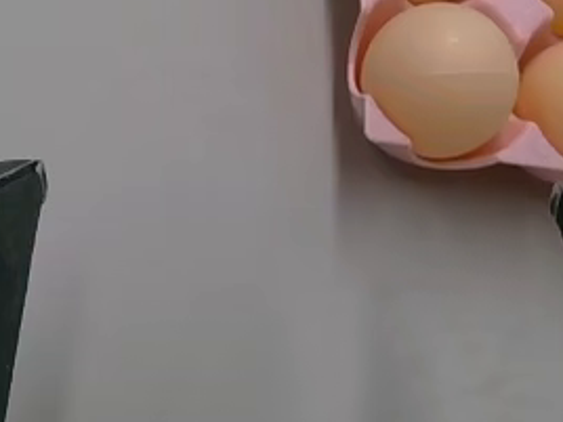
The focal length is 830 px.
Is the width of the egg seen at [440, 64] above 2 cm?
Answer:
yes
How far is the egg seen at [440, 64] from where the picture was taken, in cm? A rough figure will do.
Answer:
roughly 20 cm
